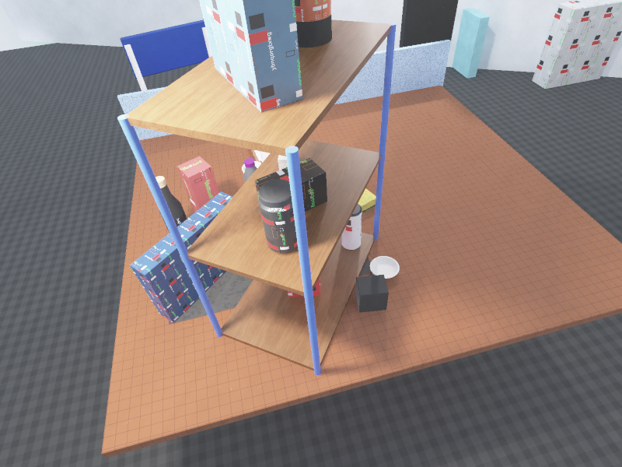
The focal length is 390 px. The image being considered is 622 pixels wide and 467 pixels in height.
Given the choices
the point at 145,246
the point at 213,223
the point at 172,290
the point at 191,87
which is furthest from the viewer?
the point at 145,246

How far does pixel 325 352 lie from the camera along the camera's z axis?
0.868 m

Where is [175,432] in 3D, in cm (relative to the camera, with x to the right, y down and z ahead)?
(-27.1, 39.7, 77.7)

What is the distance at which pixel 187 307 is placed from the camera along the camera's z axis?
3.206ft

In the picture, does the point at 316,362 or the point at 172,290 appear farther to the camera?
the point at 172,290

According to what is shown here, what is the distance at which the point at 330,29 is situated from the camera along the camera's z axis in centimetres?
65.9

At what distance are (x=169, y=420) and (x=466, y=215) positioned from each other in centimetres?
94.0

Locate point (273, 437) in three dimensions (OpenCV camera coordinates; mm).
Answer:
(-131, 708, 1347)

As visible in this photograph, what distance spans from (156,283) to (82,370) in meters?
1.023

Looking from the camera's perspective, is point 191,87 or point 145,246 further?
point 145,246

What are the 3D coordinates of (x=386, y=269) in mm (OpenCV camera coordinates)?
(198, 95, 1025)

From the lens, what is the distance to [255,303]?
38.15 inches

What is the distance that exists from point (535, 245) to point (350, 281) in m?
0.520

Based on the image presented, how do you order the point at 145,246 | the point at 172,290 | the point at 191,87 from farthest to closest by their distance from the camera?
the point at 145,246 → the point at 172,290 → the point at 191,87

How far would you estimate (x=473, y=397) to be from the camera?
55.06 inches

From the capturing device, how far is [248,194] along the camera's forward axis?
832mm

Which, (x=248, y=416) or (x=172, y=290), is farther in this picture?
(x=172, y=290)

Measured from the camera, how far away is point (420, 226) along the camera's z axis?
113.6cm

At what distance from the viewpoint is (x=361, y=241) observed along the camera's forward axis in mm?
1092

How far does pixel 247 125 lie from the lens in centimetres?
48.6

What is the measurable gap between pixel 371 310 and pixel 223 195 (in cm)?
46.6

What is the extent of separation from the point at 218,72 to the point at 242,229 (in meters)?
0.286

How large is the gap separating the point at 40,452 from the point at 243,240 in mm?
1280
